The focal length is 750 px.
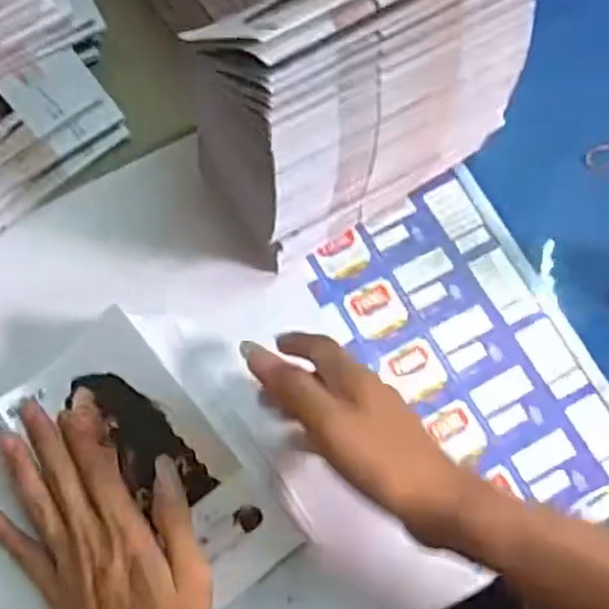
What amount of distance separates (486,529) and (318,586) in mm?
143

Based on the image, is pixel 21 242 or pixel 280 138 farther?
pixel 21 242

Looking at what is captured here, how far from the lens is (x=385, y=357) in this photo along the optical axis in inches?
19.64

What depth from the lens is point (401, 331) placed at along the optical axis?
50.7cm

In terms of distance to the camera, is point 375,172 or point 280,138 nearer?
point 280,138

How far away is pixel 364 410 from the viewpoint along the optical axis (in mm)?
360

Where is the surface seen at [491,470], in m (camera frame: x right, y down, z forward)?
(0.118, 0.107, 0.475)

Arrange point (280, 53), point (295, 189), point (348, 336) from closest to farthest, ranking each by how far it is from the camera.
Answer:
1. point (280, 53)
2. point (295, 189)
3. point (348, 336)

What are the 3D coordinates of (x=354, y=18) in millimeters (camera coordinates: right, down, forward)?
(24, -139, 379)

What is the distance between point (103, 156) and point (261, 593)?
12.01 inches

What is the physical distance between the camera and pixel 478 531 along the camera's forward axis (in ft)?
1.12

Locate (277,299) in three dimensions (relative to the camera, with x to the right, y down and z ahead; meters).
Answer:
(-0.019, -0.002, 0.499)

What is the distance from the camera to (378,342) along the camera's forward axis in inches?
19.78

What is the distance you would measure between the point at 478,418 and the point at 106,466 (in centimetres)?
23.9

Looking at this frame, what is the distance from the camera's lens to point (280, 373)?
372mm

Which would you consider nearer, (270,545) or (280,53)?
(280,53)

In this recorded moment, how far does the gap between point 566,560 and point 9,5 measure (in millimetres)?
461

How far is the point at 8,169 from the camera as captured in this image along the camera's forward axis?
19.39 inches

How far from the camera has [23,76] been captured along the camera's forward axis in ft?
1.69

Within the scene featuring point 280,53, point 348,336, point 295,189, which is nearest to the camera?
point 280,53

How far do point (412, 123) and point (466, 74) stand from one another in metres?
0.04

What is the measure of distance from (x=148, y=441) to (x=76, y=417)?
46 mm

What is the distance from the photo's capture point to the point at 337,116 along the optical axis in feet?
1.33
